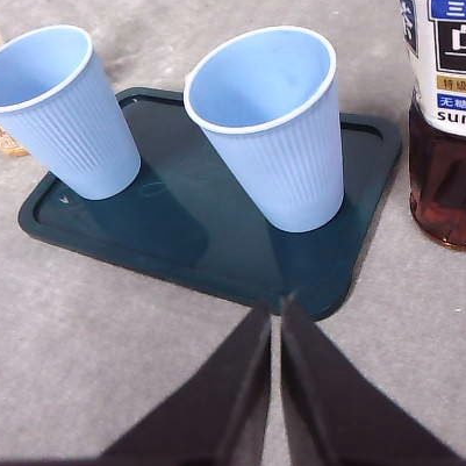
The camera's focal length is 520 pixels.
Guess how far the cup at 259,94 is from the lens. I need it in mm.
approx. 323 millimeters
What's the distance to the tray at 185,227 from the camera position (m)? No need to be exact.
approx. 0.36 meters
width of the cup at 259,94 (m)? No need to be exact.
approx. 0.07 meters
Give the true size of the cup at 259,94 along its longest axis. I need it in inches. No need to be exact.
approx. 5 inches
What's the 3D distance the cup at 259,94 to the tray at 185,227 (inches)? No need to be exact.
approx. 4 inches
